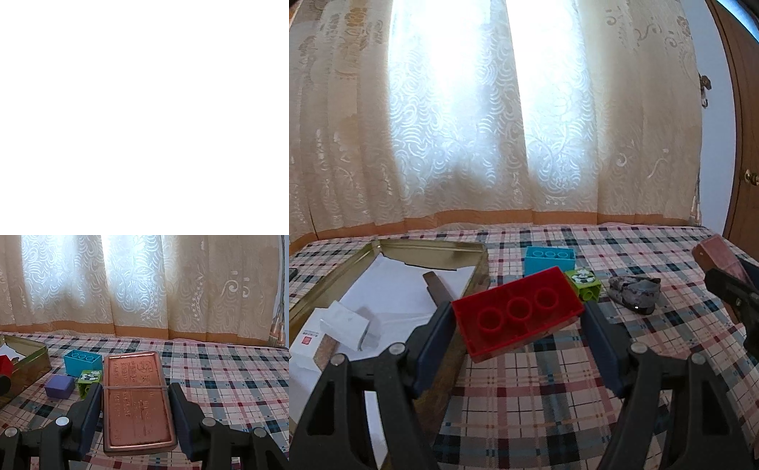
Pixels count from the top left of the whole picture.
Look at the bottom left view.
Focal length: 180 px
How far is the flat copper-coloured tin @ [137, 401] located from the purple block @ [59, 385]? 19.3 centimetres.
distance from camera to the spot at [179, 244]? 36.5 centimetres.
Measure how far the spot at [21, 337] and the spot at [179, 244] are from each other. 43.2 centimetres.
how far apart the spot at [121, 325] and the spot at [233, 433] 43.8 centimetres.
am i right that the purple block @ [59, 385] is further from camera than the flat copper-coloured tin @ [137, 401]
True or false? True.
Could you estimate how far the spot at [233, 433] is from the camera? 7.2 centimetres.
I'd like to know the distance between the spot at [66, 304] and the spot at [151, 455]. 47.1 centimetres.
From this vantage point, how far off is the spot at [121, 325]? 48.2 centimetres.
